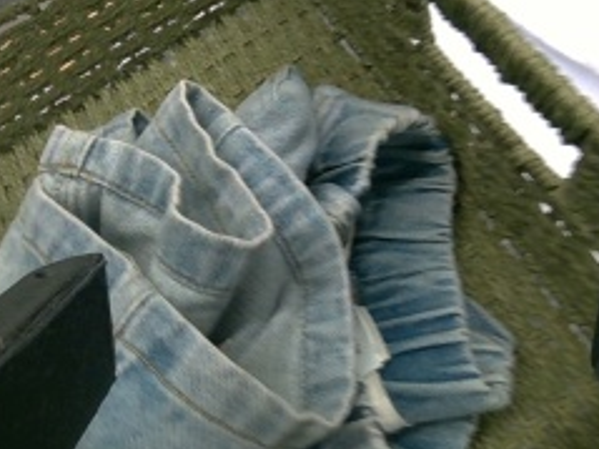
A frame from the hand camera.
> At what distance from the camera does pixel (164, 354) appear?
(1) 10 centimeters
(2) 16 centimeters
2
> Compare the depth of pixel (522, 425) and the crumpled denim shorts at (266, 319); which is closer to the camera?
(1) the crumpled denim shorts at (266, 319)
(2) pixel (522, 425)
1
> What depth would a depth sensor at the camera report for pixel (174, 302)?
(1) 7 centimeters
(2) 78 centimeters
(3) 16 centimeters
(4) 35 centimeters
3
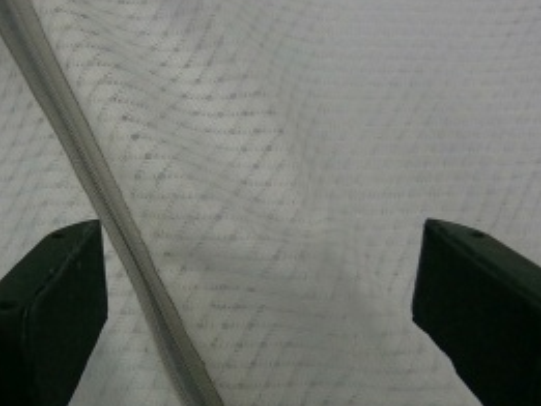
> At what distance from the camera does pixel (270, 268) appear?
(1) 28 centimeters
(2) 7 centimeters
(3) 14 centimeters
3
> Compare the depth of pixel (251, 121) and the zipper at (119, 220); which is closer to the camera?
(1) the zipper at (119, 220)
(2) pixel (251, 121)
1
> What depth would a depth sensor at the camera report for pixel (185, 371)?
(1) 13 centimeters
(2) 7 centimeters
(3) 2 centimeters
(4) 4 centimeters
1
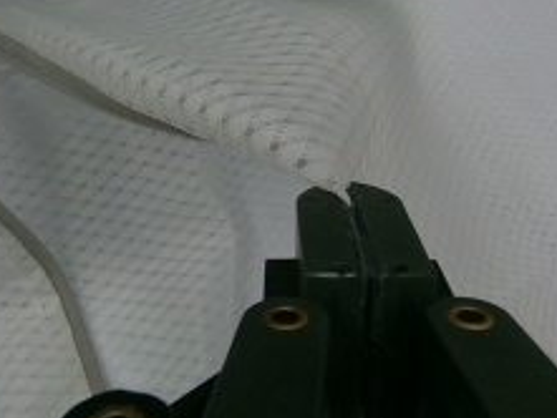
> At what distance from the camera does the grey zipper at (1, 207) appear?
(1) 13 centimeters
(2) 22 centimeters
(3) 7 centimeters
2
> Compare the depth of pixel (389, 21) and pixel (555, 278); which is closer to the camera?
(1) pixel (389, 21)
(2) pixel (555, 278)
2
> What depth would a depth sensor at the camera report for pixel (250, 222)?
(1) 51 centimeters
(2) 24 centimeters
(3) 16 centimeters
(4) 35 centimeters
2
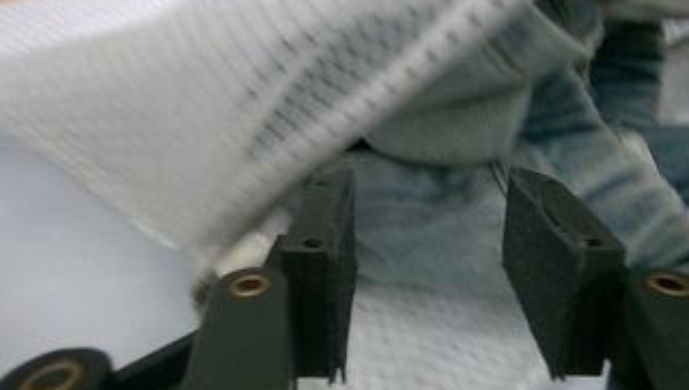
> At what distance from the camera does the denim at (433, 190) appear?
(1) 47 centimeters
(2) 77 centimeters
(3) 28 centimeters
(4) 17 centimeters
4
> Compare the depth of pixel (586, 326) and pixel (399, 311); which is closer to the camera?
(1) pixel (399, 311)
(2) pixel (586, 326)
2
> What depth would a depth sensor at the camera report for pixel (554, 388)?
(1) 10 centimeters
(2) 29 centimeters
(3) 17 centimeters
3
